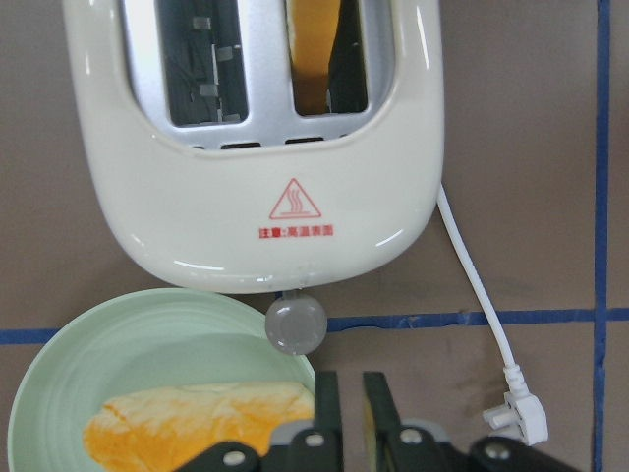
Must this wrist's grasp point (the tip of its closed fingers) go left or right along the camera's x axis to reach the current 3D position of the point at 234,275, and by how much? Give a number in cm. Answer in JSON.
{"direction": "left", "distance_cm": 4.0}

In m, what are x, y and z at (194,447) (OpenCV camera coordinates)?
(-0.071, 0.122, 0.264)

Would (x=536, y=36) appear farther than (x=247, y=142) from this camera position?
Yes

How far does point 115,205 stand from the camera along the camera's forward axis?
5.95 inches

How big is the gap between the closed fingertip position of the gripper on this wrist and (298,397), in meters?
0.138

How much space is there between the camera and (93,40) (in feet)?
0.485

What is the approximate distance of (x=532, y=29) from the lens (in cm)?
32.4

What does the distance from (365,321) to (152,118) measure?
21.4 cm

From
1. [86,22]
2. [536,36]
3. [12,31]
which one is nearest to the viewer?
[86,22]

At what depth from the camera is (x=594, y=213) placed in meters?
0.335

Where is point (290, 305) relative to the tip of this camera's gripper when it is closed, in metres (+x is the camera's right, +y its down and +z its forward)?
(-0.022, -0.031, 0.015)

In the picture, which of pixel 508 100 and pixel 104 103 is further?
pixel 508 100

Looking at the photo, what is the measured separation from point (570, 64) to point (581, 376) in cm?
22.9

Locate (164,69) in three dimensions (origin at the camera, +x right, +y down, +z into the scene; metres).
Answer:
(-0.051, -0.056, 0.154)

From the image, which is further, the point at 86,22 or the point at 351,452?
the point at 351,452

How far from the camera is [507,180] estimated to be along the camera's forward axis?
327 mm

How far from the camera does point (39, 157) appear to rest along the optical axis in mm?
293

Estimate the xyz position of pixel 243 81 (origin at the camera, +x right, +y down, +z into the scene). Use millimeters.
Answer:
(-25, -53, 157)

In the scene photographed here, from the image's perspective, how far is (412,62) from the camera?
0.156m

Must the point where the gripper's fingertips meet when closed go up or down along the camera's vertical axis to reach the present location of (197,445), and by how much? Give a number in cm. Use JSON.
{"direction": "down", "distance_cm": 6.4}

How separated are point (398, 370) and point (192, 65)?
9.53 inches

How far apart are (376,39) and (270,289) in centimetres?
9.5

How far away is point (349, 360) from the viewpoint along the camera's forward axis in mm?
320

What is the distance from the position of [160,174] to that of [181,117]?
25 mm

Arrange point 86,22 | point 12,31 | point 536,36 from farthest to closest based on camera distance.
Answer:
point 536,36 > point 12,31 > point 86,22

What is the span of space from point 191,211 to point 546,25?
0.305 meters

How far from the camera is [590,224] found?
0.335 meters
